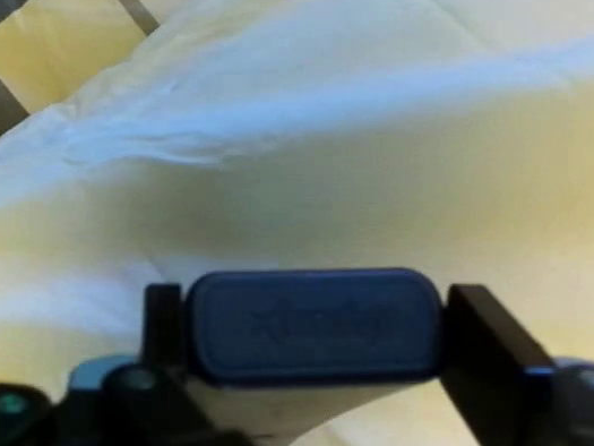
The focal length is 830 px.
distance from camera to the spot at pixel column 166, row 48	396mm.
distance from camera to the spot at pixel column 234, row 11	391mm.
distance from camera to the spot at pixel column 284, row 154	340mm.
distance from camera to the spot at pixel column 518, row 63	348mm.
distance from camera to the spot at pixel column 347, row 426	332mm.
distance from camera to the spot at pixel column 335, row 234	341mm.
